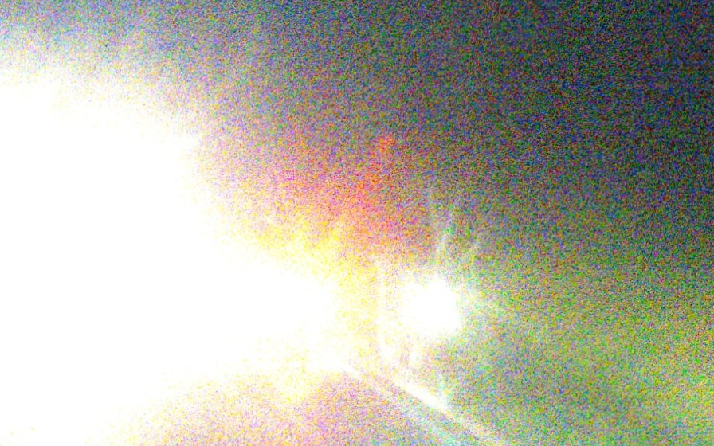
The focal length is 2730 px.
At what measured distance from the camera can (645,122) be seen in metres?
45.8

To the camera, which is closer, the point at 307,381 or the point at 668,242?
the point at 307,381

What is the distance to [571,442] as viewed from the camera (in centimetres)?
1859

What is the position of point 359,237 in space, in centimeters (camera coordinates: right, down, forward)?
(3, 13, 2521)

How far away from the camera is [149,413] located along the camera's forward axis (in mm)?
25062

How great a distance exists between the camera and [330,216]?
82.9 ft

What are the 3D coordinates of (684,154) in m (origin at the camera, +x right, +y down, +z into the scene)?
(4.65, -0.97, 38.94)

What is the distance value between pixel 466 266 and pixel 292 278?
23.7 feet

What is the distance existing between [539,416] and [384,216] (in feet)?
16.5

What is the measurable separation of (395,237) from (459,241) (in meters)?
7.14

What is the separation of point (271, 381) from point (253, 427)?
1.59ft

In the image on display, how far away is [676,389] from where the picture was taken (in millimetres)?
22178

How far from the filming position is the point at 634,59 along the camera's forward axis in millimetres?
44302

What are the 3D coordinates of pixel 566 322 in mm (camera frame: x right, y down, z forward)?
(2499, 1173, 32557)

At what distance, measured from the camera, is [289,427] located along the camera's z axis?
25.3 metres

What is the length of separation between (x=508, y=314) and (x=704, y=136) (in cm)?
391

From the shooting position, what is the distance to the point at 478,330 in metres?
32.3

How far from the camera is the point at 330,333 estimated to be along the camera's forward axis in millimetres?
25319

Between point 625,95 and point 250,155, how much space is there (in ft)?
68.6
